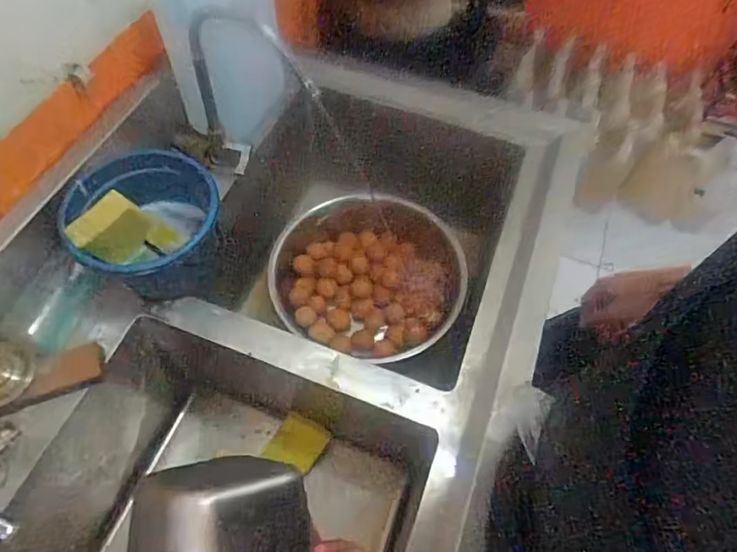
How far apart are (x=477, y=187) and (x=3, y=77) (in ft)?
2.797

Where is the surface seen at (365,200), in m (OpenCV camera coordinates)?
(-0.006, -0.159, 1.031)

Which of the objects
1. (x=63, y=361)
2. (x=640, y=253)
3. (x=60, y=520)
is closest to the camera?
(x=63, y=361)

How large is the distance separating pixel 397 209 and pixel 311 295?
250 millimetres

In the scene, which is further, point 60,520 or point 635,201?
point 635,201

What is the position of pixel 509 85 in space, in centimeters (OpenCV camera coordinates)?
(51.7, -69.7, 179.7)

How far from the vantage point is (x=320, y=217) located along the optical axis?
1034 mm

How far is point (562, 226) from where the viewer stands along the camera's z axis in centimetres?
178.0

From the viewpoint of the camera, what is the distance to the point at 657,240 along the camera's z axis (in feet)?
5.941

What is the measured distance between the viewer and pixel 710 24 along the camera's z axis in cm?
172.2

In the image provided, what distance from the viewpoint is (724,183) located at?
1736 mm

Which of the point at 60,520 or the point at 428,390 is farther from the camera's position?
the point at 60,520

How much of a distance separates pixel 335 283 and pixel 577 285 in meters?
1.165

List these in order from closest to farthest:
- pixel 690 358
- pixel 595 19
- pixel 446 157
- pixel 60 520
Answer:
pixel 690 358 < pixel 60 520 < pixel 446 157 < pixel 595 19

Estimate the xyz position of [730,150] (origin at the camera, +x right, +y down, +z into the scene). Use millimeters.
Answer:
(1271, -442, 1722)

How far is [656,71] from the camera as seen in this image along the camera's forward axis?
1773 millimetres

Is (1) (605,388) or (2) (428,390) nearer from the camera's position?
(1) (605,388)

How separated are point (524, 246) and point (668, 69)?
1.516m

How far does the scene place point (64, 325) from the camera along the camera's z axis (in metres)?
0.655

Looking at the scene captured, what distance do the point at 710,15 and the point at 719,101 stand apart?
0.965 feet

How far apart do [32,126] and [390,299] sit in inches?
24.85

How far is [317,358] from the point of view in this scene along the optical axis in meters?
0.672

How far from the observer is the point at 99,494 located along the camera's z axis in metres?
0.791
